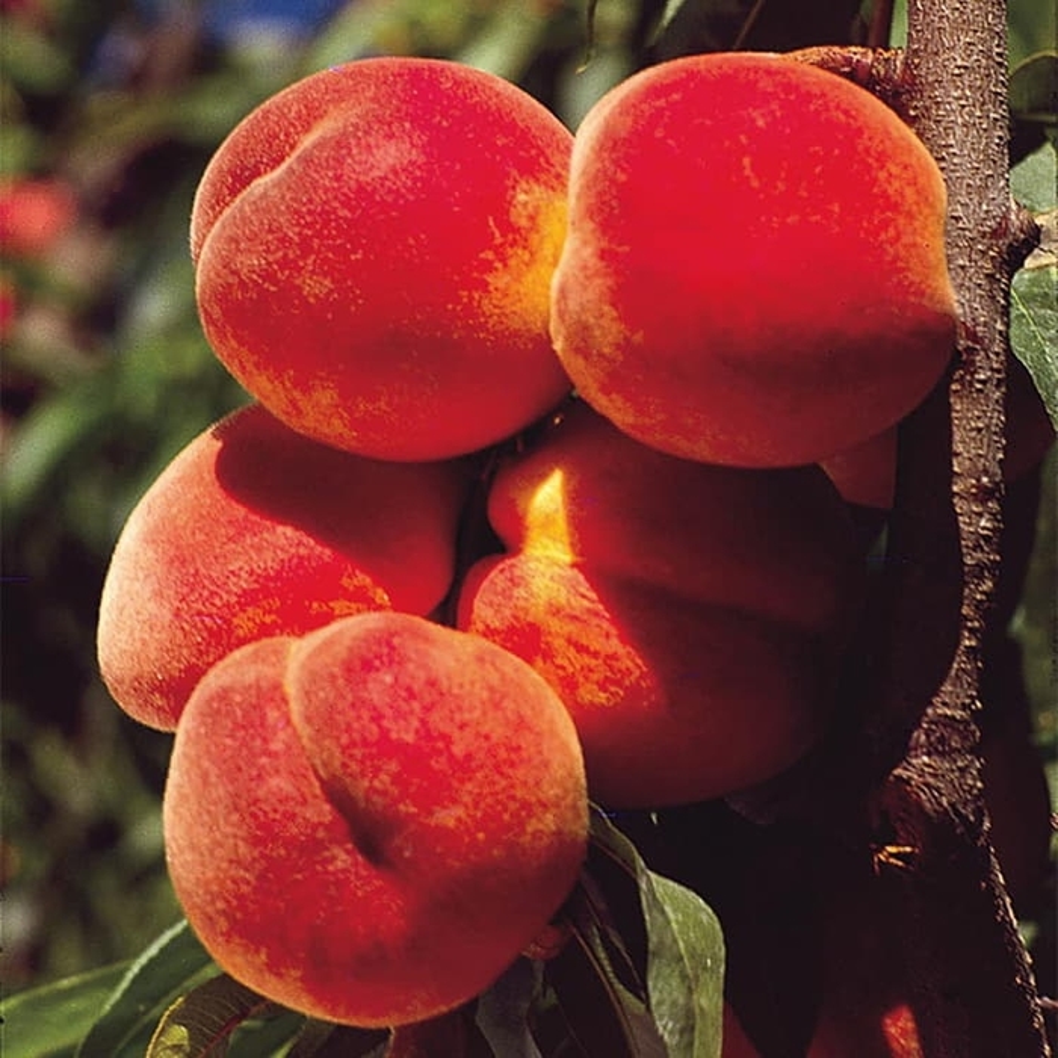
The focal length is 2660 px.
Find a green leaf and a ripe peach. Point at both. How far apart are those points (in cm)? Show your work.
Green leaf: at (668, 946), depth ≈ 46.8 cm
Ripe peach: at (372, 815), depth ≈ 44.6 cm
Gap across the image ≈ 5.7 cm
Depth gap = 46.8 - 44.6 = 2.2 cm
Distance = sqrt(gap across the image^2 + depth gap^2) = sqrt(5.7^2 + 2.2^2) = 6.1 cm
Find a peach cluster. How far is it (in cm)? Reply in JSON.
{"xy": [507, 501], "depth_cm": 50.2}
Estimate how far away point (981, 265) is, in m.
0.48
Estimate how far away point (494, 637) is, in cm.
48.5
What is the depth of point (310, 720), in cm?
45.3
